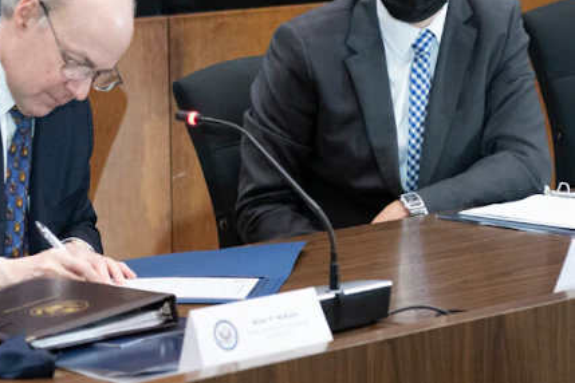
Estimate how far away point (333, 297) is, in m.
2.847
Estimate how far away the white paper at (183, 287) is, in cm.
303.1
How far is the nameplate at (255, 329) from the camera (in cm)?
267.0
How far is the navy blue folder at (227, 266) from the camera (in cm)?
314.4
